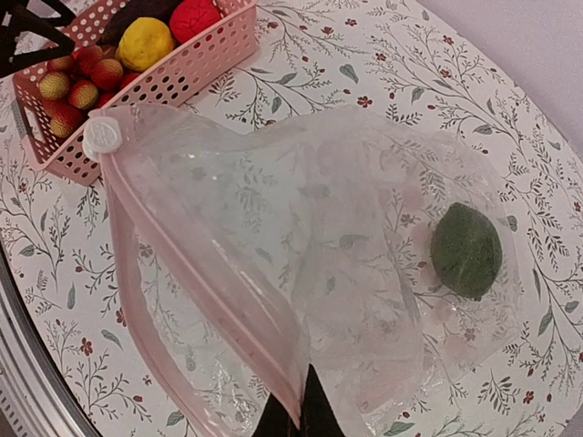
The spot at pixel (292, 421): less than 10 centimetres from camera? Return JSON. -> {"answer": true}
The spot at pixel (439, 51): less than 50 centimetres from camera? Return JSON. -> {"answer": true}
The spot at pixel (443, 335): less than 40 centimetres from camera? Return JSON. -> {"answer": true}
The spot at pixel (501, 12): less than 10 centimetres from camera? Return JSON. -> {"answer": false}
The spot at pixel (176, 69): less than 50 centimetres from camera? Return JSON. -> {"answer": true}
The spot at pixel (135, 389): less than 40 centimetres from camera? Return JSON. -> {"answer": true}
